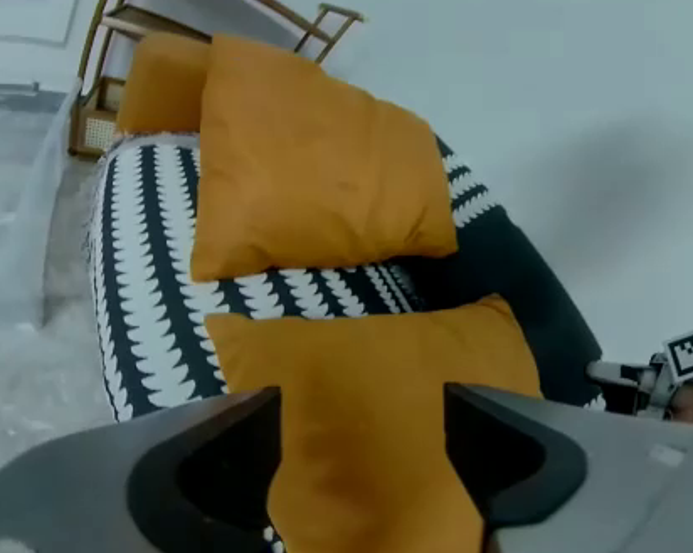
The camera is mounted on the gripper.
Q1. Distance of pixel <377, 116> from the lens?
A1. 43.2 centimeters

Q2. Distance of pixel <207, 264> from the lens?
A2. 28.7 centimeters

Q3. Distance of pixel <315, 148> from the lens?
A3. 34.2 centimeters

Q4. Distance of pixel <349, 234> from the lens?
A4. 38.4 centimeters

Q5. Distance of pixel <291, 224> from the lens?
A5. 32.7 centimeters

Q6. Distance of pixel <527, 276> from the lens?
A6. 47.0 centimeters

